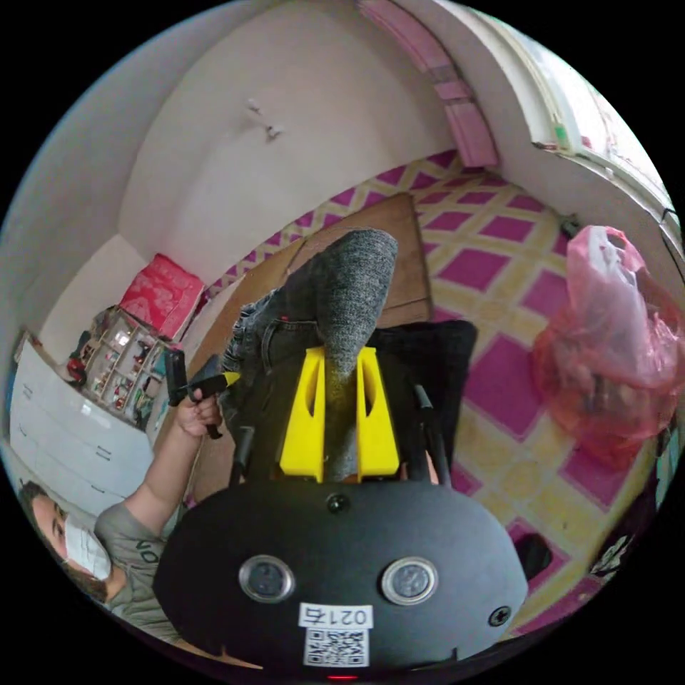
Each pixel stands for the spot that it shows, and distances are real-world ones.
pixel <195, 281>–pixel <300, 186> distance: 1.9 m
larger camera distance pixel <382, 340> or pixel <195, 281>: Pixel <195, 281>
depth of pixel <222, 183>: 1.2 m
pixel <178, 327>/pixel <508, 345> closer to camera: Pixel <508, 345>
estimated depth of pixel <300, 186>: 1.3 m
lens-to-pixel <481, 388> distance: 0.3 m
